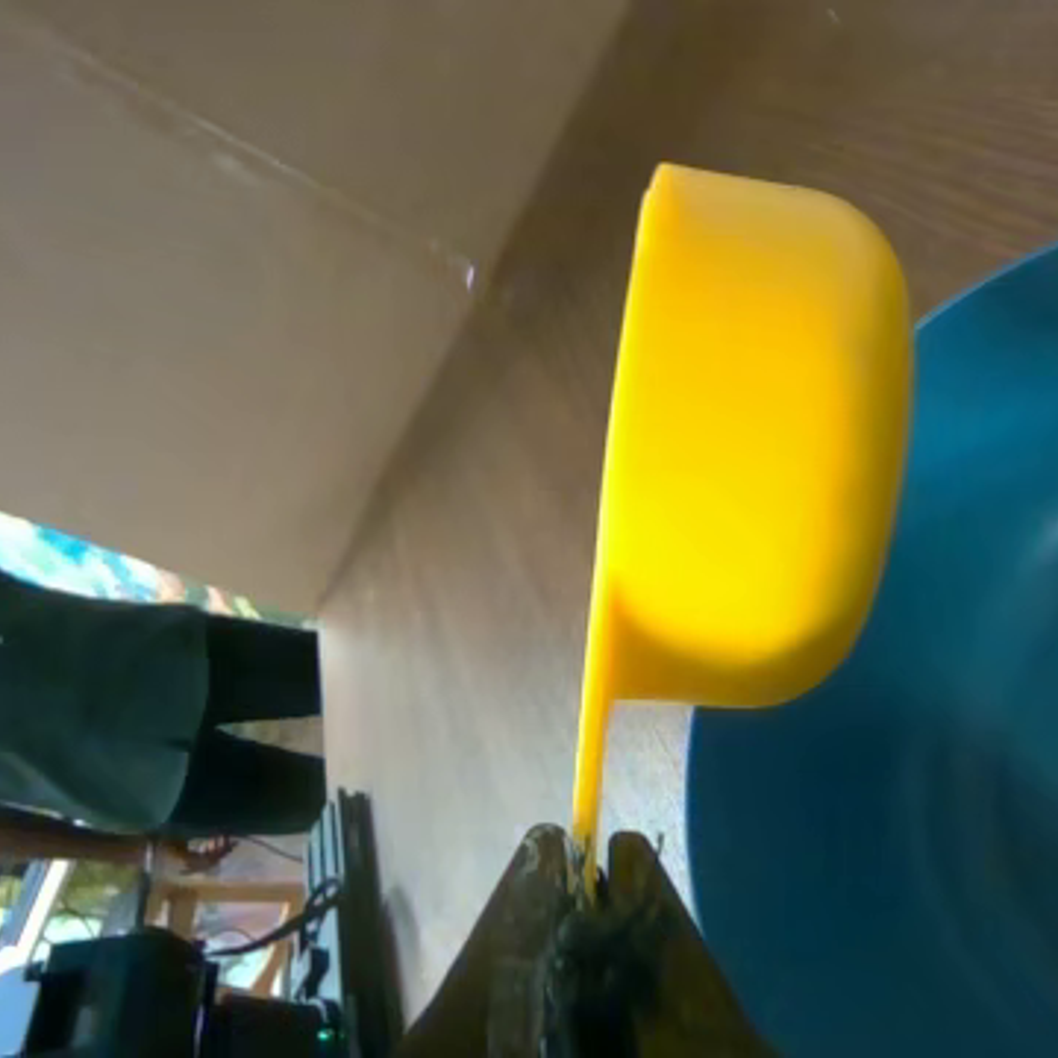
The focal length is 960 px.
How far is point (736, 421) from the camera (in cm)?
9.2
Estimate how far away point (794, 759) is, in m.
0.226
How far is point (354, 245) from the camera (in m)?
0.871
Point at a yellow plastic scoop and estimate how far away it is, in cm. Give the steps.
Position in the image: (762, 371)
Edge pixels: (602, 517), (884, 557)
Apparent span = sqrt((884 - 602)^2 + (557 - 517)^2) = 285 px
Physical span: about 2.9 cm
Distance = focal length * physical span / apparent span = 960 * 2.9 / 285 = 9.8 cm
